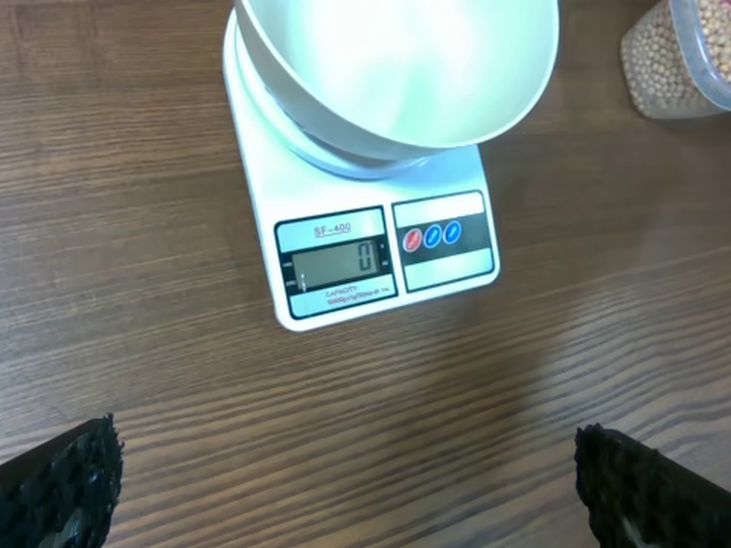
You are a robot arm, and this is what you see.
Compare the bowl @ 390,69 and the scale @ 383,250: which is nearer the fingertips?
the scale
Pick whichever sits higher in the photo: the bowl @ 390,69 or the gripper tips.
the bowl @ 390,69
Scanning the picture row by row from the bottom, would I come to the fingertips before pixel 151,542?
no
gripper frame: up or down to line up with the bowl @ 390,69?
up
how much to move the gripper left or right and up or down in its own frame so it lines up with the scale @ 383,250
0.014 m to the right / 0.044 m down
